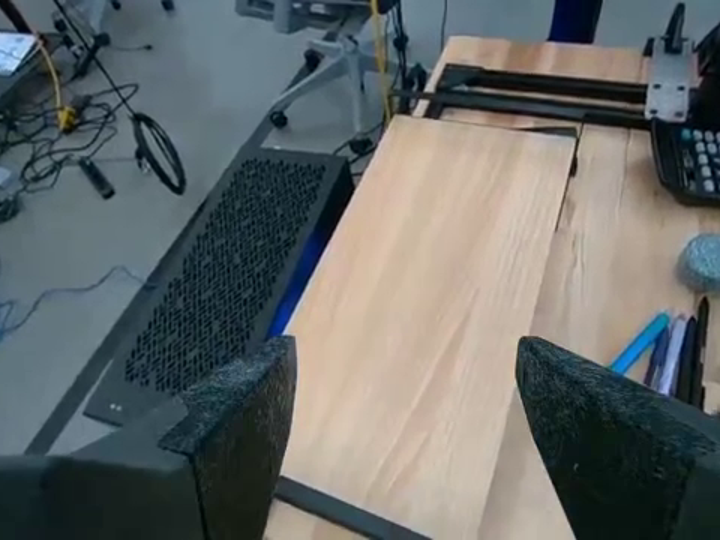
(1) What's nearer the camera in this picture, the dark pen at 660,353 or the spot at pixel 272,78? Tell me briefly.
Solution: It's the dark pen at 660,353.
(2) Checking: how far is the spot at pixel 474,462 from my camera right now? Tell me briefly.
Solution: Around 0.34m.
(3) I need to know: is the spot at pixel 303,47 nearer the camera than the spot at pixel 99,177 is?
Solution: nope
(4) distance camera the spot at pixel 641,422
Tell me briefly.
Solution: It's about 0.07m away.
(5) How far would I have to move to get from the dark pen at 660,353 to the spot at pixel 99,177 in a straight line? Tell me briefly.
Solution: Close to 1.96m.
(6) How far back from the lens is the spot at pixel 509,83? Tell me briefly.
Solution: 0.75m, roughly.
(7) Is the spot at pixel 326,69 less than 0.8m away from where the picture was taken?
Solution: nope
